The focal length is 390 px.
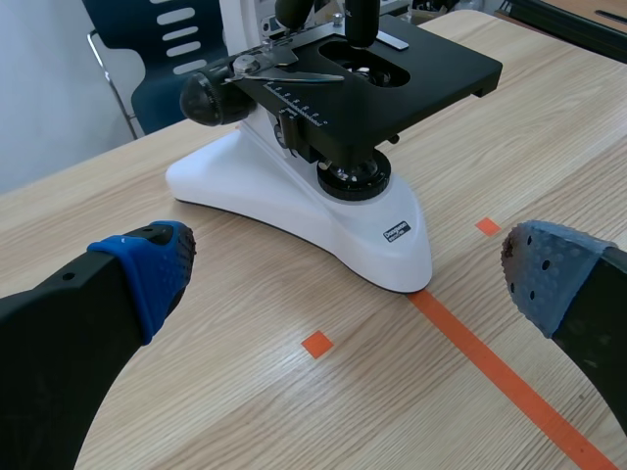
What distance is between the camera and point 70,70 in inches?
39.53

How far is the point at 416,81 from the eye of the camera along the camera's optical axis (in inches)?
9.61

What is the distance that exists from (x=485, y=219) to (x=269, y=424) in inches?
11.37

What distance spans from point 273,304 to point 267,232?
87 millimetres

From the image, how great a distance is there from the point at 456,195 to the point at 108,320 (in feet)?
1.33

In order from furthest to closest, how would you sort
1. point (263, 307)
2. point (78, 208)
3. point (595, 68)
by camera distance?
point (595, 68)
point (78, 208)
point (263, 307)

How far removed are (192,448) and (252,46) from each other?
0.32 metres

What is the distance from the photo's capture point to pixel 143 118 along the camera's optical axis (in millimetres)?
1144

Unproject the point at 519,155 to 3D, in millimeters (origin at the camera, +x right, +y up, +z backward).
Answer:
(246, 105, -462)

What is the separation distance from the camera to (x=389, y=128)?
8.57 inches

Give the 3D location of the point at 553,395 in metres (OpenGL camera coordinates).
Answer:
(0.180, -0.117, -0.290)

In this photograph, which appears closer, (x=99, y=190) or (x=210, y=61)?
(x=99, y=190)

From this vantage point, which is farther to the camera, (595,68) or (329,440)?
(595,68)

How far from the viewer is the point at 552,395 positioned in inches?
11.42

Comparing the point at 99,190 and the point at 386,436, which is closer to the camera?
the point at 386,436

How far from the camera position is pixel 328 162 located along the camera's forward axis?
1.072 feet

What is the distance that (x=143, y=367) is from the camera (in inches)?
12.60

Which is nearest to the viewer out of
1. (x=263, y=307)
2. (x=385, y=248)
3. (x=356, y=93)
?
(x=356, y=93)

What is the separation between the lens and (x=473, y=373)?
0.994 ft

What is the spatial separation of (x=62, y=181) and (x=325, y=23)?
38.1 cm

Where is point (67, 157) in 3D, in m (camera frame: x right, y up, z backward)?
(-0.706, 0.241, -1.081)

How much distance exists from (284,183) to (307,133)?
0.430 feet

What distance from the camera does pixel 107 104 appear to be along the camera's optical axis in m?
1.12
